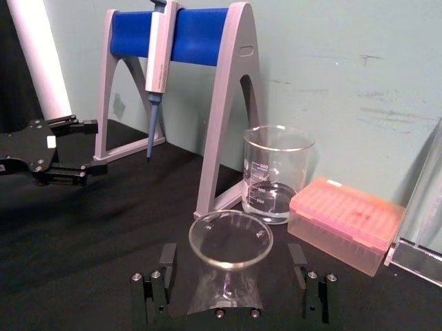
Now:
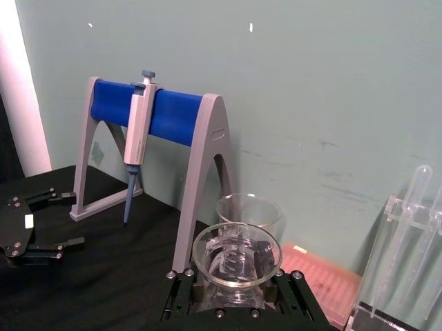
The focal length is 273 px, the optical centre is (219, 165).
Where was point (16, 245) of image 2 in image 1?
[39, 162]
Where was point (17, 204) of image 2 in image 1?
[39, 126]
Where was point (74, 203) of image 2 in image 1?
[96, 131]
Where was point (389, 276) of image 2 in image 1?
[436, 207]
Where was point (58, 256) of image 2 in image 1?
[81, 175]
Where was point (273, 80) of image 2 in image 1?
out of view
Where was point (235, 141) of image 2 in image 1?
[263, 70]
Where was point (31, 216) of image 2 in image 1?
[53, 137]
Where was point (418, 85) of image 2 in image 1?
out of view
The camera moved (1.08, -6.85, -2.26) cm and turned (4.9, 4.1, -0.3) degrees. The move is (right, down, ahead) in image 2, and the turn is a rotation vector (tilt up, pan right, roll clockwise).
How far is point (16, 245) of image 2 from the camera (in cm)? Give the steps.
Match in image 1: (39, 162)
Lens distortion: small
Corrected for the turn = (39, 162) rotated by (-4.9, -4.1, 0.3) degrees = (9, 185)
Parallax in y = 185 - 245 = -60 px
Pixels from centre = 185 - 165 = 20 px
Depth = (focal length * move down - pixels from centre * move ahead) / parallax = (273 * (-6.85) - 20 * (-2.26)) / (-60) = (-1870.05 - (-45.2)) / (-60) = -1824.85 / (-60) = 30.4 cm
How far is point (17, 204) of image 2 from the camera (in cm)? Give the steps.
Match in image 1: (39, 126)
Lens distortion: small
Corrected for the turn = (39, 126) rotated by (-4.9, -4.1, 0.3) degrees = (11, 147)
Parallax in y = 147 - 204 = -57 px
Pixels from centre = 147 - 165 = -18 px
Depth = (focal length * move down - pixels from centre * move ahead) / parallax = (273 * (-6.85) - (-18) * (-2.26)) / (-57) = (-1870.05 - 40.68) / (-57) = -1910.73 / (-57) = 33.5 cm
